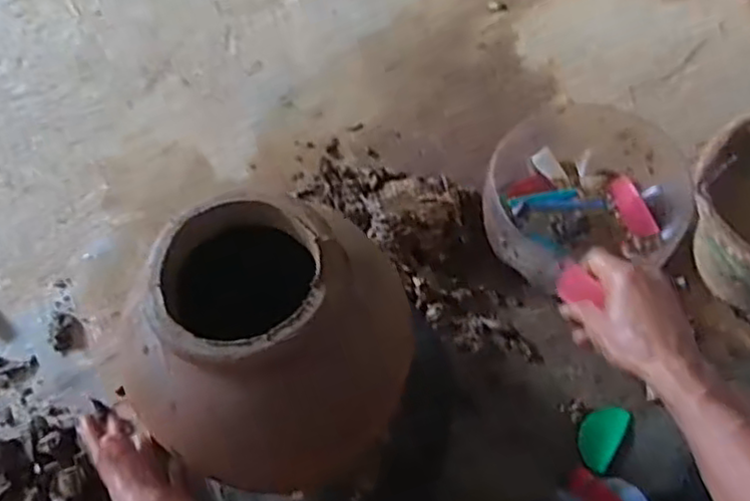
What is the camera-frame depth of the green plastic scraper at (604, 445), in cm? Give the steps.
Edge pixels: (621, 407), (587, 468)
True size across the view ≈ 8.4 cm
Apparent size = √((621 − 587)² + (468 − 407)²) = 70 px
Focal length ≈ 670 px
Distance from the camera = focal length × true size / apparent size = 670 × 8.4 / 70 = 80.4 cm
